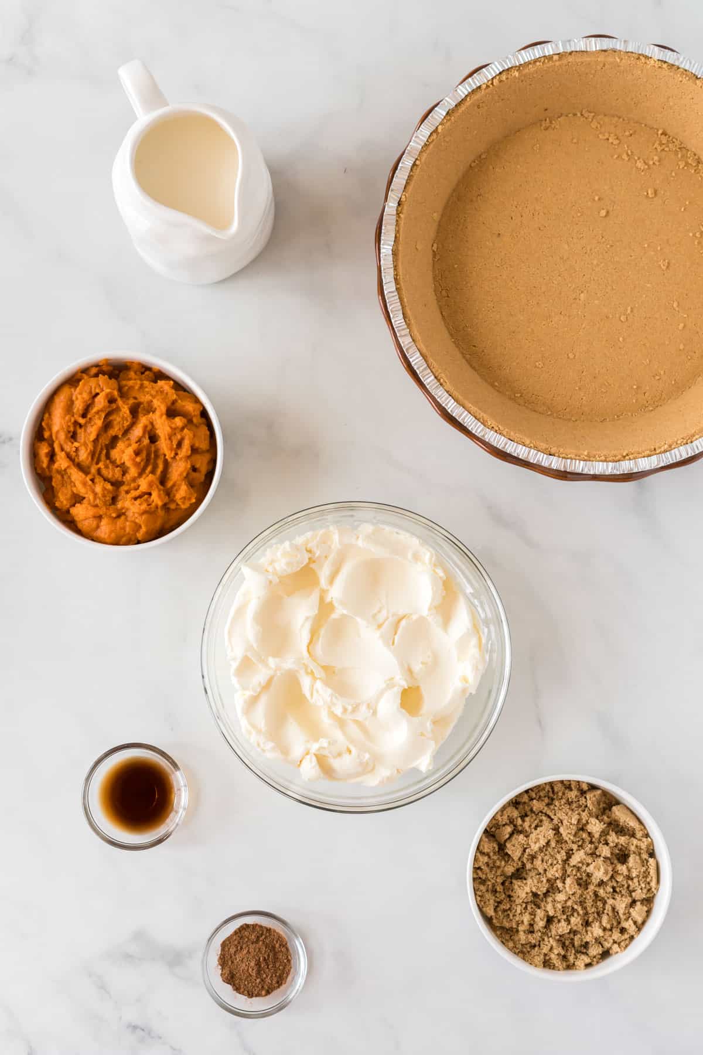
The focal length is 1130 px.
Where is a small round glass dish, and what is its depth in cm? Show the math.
Location: (470, 715)
Opposite edges: (245, 764), (481, 565)
Size in pixels = √((481 − 245)² + (764 − 565)²) = 309 px
True size ≈ 17.1 cm
Depth = focal length × true size ÷ size in pixels = 1130 × 17.1 ÷ 309 = 62.5 cm
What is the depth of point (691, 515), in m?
0.635
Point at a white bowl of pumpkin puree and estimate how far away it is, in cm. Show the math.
Location: (121, 451)
Opposite edges: (20, 448), (220, 453)
Size in pixels = √((220 − 20)² + (453 − 448)²) = 200 px
True size ≈ 10.4 cm
Depth = focal length × true size ÷ size in pixels = 1130 × 10.4 ÷ 200 = 58.8 cm
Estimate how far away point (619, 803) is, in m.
0.621
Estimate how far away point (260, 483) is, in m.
0.636
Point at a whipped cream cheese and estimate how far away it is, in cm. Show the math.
Location: (352, 653)
Opposite edges: (344, 527), (358, 782)
Size in pixels = √((358 − 344)² + (782 − 527)²) = 255 px
True size ≈ 13.4 cm
Depth = focal length × true size ÷ size in pixels = 1130 × 13.4 ÷ 255 = 59.4 cm
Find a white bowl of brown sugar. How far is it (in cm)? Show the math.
Location: (568, 878)
Opposite edges: (530, 780), (608, 973)
Size in pixels = √((608 − 530)² + (973 − 780)²) = 208 px
True size ≈ 11.3 cm
Depth = focal length × true size ÷ size in pixels = 1130 × 11.3 ÷ 208 = 61.4 cm
